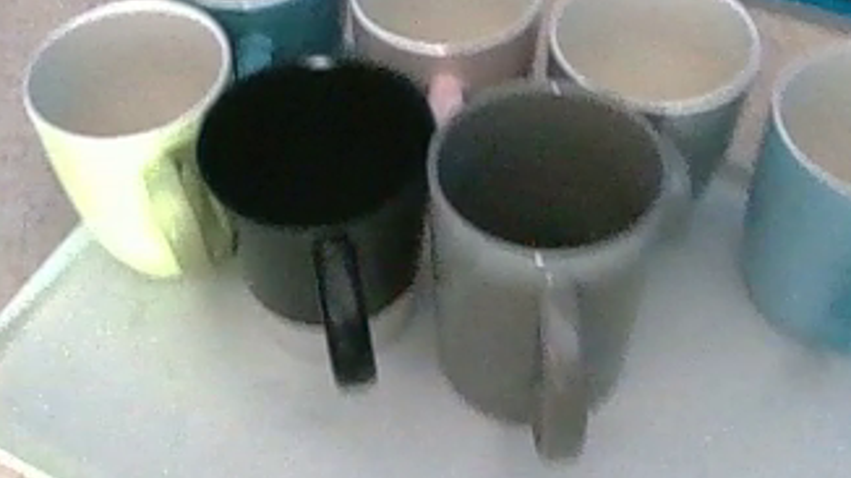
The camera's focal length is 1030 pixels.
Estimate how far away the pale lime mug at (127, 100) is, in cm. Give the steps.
Physical size ≈ 11.1 cm
Edges: (127, 1), (127, 265)
Size in pixels = 265 − 1 = 264 px
Depth = focal length × physical size ÷ size in pixels = 1030 × 11.1 ÷ 264 = 43.3 cm
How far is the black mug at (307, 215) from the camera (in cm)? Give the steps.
Physical size ≈ 10.1 cm
Edges: (296, 320), (324, 57)
Size in pixels = √((324 − 296)² + (320 − 57)²) = 264 px
Depth = focal length × physical size ÷ size in pixels = 1030 × 10.1 ÷ 264 = 39.4 cm
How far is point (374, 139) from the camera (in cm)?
40.1
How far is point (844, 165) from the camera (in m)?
0.40
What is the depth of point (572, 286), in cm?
32.1
